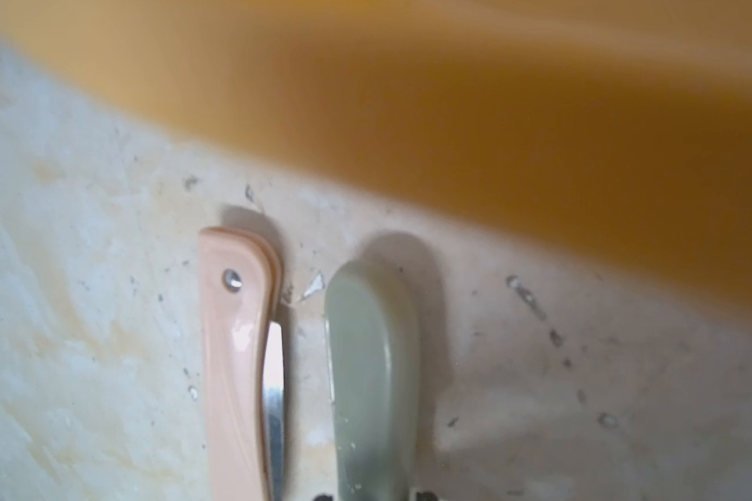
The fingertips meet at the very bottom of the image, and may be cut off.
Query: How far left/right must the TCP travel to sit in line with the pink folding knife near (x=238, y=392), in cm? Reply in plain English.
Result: I need to move sideways to line up with the pink folding knife near (x=238, y=392), and the move is 3.8 centimetres left.
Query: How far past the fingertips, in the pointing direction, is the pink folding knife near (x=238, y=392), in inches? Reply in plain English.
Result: Projected onto the approach axis, the distance from the fingertips to the pink folding knife near (x=238, y=392) comes to 0.7 inches.
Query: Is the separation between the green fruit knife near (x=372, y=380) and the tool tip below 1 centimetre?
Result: no
